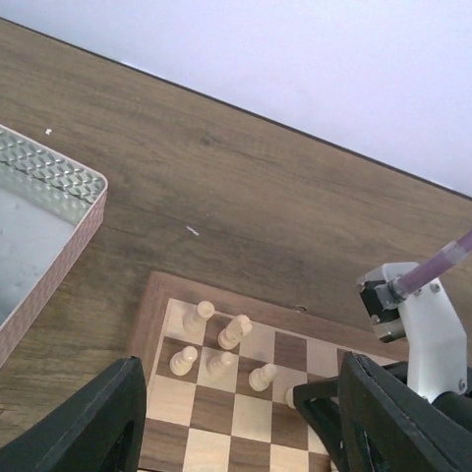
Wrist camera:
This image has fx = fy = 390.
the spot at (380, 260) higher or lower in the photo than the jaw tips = higher
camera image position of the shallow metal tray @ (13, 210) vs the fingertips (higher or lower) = higher
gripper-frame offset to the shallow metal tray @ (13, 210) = left: 19.7 cm, down: 4.5 cm and forward: 23.7 cm
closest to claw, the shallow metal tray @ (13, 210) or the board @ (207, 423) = board
